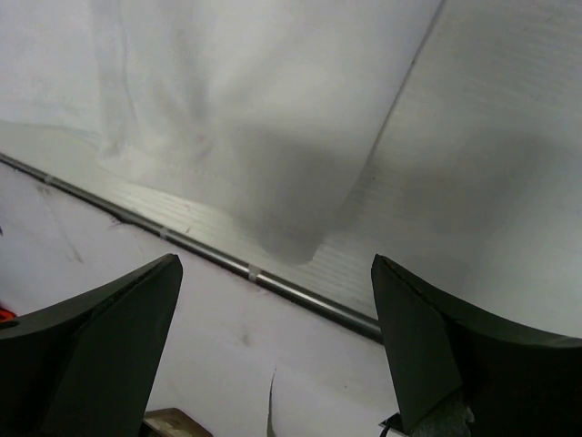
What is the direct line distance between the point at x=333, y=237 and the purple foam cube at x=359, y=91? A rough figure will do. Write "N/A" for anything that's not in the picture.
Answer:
N/A
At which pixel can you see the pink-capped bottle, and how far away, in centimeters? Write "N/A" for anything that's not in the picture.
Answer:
N/A
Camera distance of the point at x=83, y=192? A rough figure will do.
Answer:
Roughly 23 centimeters.
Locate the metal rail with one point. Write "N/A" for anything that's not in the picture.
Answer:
x=209, y=250
